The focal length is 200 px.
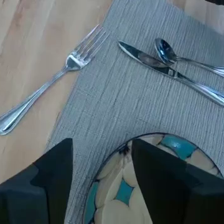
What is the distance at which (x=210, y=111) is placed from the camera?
1.167ft

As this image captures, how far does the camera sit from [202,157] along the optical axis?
0.298 m

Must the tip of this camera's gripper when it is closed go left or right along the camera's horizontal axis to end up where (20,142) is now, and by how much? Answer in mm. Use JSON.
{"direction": "left", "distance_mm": 108}

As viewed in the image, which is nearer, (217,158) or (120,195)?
(120,195)

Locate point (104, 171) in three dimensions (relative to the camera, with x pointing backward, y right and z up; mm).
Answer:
(-244, -10, -72)

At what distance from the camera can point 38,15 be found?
0.277 m

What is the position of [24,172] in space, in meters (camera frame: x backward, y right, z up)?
(-0.064, -0.029, -0.020)

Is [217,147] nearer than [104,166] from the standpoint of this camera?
No

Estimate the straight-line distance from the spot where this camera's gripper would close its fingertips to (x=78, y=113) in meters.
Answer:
0.165

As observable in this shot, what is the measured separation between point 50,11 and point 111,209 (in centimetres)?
28.3

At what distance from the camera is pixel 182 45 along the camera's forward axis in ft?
1.199

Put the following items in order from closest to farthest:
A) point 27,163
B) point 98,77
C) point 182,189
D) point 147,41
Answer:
1. point 182,189
2. point 27,163
3. point 98,77
4. point 147,41

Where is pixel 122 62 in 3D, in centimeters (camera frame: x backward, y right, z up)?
(-31.2, 1.5, 7.5)

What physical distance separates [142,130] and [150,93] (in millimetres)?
61

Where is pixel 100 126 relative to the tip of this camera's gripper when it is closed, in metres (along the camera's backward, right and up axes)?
(-0.166, -0.013, 0.001)

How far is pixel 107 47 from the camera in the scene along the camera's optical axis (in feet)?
1.009

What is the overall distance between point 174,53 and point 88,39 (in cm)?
14.9

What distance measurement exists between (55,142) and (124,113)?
10.7 cm

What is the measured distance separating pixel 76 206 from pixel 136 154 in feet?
0.592

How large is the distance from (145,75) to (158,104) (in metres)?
0.049

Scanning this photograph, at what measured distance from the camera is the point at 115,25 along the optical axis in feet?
1.056

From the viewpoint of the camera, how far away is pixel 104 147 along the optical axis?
27.2 centimetres

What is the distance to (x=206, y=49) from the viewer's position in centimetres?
38.5

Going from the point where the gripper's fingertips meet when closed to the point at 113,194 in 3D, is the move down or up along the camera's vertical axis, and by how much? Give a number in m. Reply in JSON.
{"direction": "down", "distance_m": 0.083}

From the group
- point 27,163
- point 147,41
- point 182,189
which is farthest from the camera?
point 147,41

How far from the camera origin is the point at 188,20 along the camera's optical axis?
38.6 centimetres
